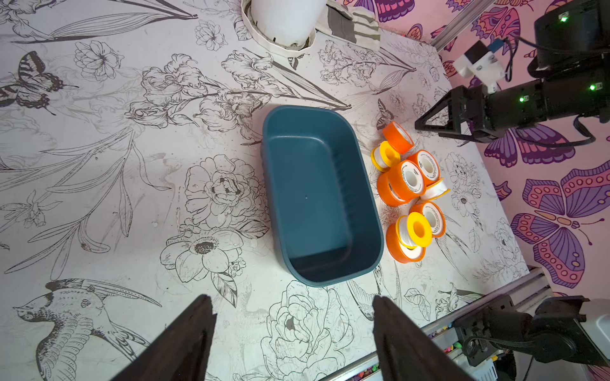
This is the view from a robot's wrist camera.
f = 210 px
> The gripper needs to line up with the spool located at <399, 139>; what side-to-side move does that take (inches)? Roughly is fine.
right 8 in
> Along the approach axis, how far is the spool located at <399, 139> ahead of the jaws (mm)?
373 mm
